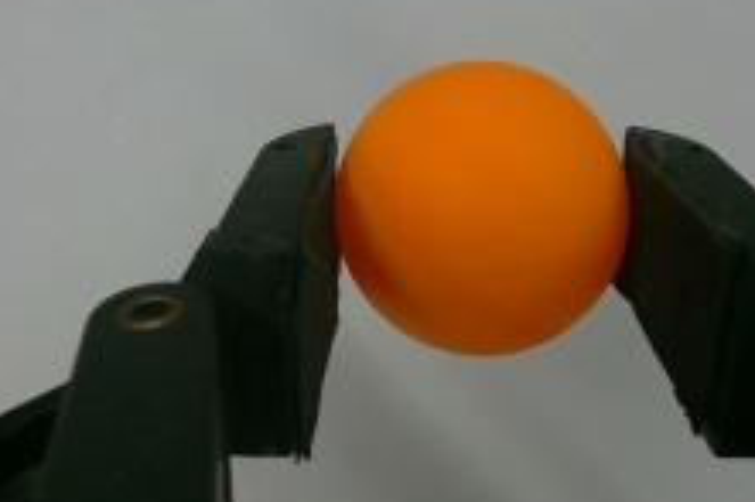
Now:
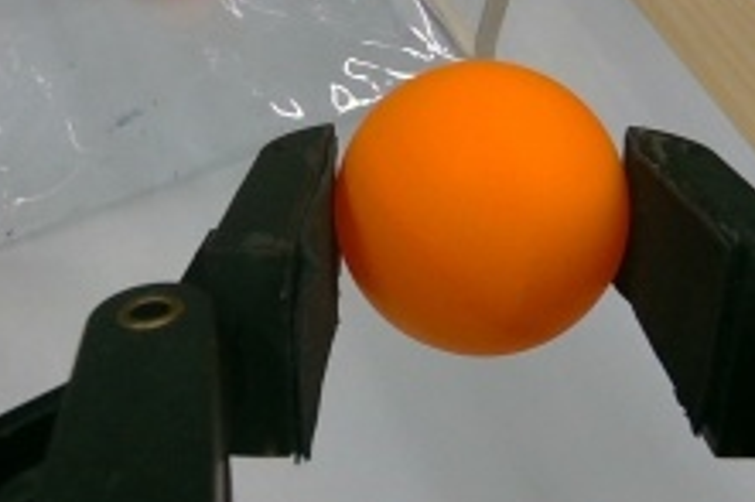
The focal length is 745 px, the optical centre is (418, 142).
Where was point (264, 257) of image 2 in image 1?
on the gripper
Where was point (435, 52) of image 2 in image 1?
out of view
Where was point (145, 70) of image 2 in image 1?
out of view
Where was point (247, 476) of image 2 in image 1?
out of view
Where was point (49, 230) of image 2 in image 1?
out of view
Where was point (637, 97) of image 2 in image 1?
out of view
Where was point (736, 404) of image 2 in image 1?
on the gripper
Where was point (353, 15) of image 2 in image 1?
out of view
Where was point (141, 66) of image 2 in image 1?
out of view
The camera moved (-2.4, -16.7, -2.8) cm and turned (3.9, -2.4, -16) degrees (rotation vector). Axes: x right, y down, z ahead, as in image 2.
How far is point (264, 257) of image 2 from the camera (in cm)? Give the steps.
In image 1: it moves with the camera, so can't triangulate
Depth by eye ≈ 6.8 cm
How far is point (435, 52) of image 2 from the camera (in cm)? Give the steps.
In image 1: out of view, so can't triangulate
Depth by eye ≈ 35.7 cm
